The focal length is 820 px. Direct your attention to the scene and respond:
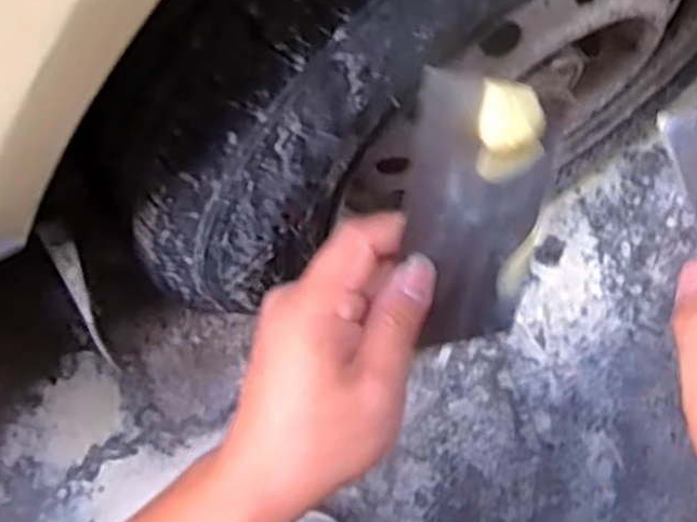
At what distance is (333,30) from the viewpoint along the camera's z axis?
0.364 metres

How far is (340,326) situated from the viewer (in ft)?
1.069

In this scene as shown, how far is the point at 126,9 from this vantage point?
0.277m

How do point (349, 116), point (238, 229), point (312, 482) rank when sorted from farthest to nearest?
point (238, 229) → point (349, 116) → point (312, 482)

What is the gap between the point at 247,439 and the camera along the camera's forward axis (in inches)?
13.30

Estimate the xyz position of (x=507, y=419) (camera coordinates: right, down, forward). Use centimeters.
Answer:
(16.3, 16.2, 83.7)

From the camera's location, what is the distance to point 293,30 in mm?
363

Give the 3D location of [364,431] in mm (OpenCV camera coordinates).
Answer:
(7, 66, 328)

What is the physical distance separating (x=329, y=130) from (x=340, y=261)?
11.2 cm

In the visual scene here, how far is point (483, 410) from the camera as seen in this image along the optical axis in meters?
0.842

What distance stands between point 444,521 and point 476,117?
0.586 meters

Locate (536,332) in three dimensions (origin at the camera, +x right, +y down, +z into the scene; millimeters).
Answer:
(199, 75, 857)

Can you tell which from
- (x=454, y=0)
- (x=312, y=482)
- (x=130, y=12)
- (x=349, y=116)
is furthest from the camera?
(x=349, y=116)

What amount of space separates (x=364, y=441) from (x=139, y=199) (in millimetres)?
209

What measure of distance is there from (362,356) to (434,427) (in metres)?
0.532

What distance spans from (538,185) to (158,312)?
607 mm

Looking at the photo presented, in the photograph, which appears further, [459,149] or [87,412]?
[87,412]

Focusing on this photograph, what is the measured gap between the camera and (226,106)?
395 mm

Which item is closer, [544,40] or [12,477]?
[544,40]

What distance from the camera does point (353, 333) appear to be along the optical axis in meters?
0.331

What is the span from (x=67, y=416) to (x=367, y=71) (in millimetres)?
621

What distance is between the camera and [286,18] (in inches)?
14.16
